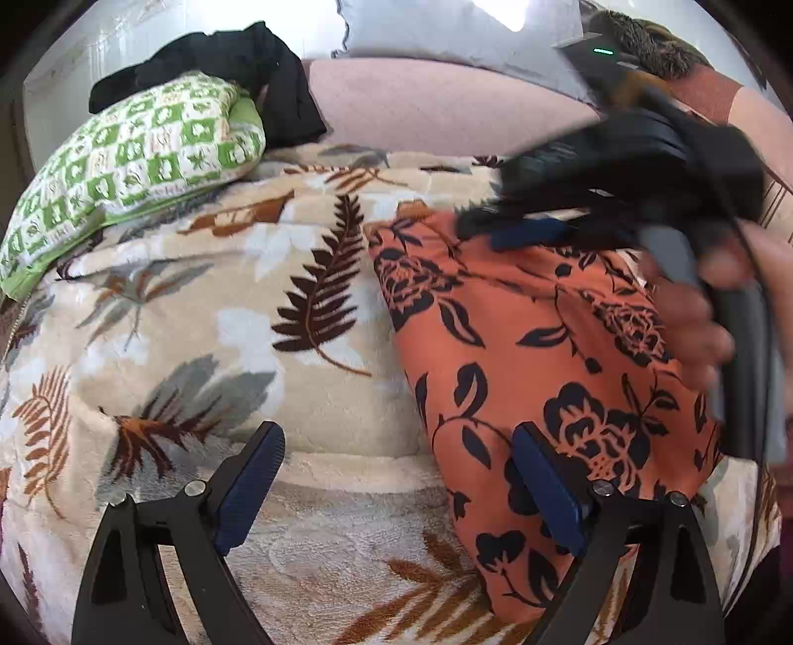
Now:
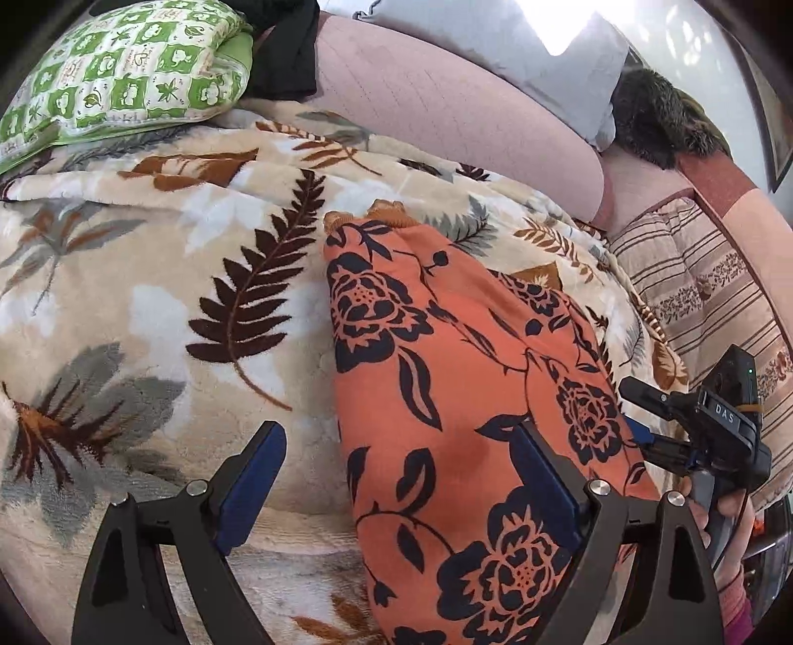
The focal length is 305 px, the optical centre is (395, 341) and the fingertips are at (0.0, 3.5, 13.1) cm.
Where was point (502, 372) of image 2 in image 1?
[531, 301]
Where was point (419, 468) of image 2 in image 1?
[471, 378]
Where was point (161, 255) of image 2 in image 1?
[235, 285]
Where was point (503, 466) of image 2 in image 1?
[548, 367]
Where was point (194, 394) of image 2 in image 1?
[285, 378]
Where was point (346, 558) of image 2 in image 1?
[435, 496]
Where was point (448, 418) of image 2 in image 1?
[489, 338]
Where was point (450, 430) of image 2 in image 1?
[492, 346]
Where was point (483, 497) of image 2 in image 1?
[535, 394]
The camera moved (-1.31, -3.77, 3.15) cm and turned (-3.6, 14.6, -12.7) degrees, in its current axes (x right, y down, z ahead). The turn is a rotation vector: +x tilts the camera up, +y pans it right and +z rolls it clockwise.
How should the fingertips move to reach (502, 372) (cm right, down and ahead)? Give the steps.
In image 1: (531, 301)
Lens distortion: small
Corrected for the turn = (531, 301) rotated by (3.6, -14.6, 12.7) degrees = (454, 306)
Shift in y = 306 - 372 = -66 px
Pixels from centre = 306 - 341 = -35 px
Depth = (focal length * move down - pixels from centre * move ahead) / shift = (305 * (-3.77) - (-35) * 3.15) / (-66) = (-1149.85 - (-110.25)) / (-66) = -1039.6 / (-66) = 15.8 cm
Right of the camera ≈ 5.8 cm
Down from the camera ≈ 1.7 cm
Offset = (right, down, depth) - fingertips = (5.8, 1.7, 15.8) - (0.0, 3.5, 13.1) = (5.8, -1.8, 2.7) cm
Between the fingers? no
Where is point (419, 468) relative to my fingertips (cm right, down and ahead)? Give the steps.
In image 1: (471, 378)
Lens distortion: small
Corrected for the turn = (471, 378) rotated by (3.6, -14.6, 12.7) degrees = (385, 365)
Shift in y = 365 - 468 = -103 px
Pixels from centre = 365 - 341 = 24 px
Depth = (focal length * move down - pixels from centre * move ahead) / shift = (305 * (-3.77) - 24 * 3.15) / (-103) = (-1149.85 - 75.6) / (-103) = -1225.45 / (-103) = 11.9 cm
Right of the camera ≈ 1.0 cm
Down from the camera ≈ 5.3 cm
Offset = (right, down, depth) - fingertips = (1.0, 5.3, 11.9) - (0.0, 3.5, 13.1) = (1.0, 1.8, -1.2) cm
Between the fingers? maybe
